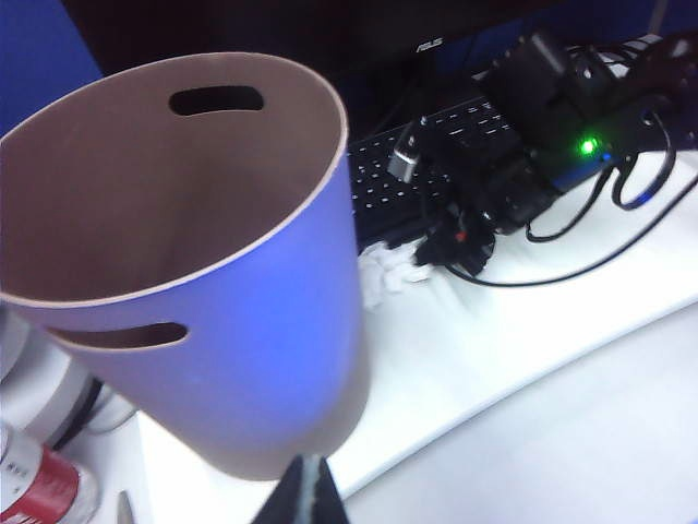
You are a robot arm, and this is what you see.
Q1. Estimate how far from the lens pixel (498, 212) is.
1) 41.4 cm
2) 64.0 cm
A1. 1) 41.4 cm

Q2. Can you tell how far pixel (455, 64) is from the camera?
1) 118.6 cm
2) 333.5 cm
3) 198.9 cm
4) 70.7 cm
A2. 4) 70.7 cm

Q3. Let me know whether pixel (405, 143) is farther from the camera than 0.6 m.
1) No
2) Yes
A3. 1) No

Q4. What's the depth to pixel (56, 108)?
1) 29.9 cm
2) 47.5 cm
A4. 1) 29.9 cm

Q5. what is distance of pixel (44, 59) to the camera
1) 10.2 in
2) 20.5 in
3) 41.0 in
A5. 2) 20.5 in

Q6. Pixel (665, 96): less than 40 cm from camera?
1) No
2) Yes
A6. 2) Yes

